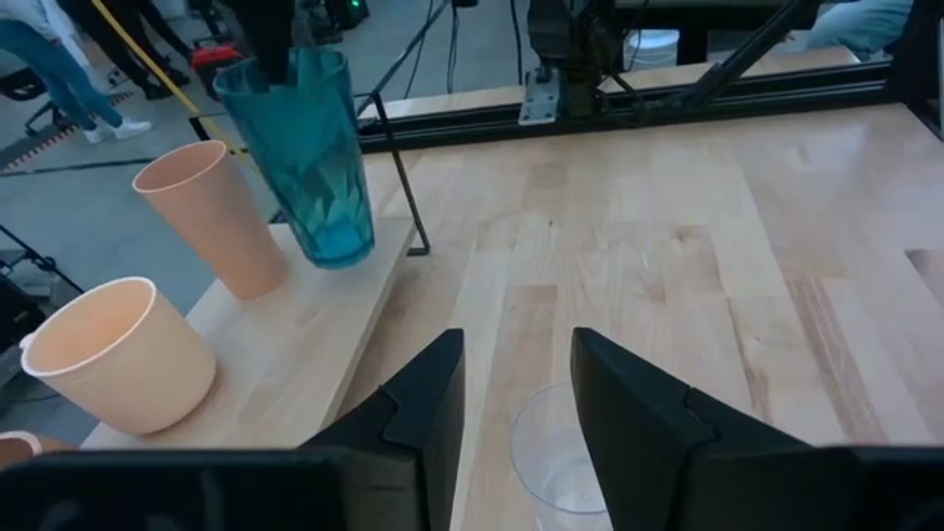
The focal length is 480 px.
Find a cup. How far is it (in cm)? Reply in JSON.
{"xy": [115, 351], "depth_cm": 29.3}
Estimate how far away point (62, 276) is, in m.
2.254
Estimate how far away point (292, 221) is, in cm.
36.6
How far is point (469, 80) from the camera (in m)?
3.029
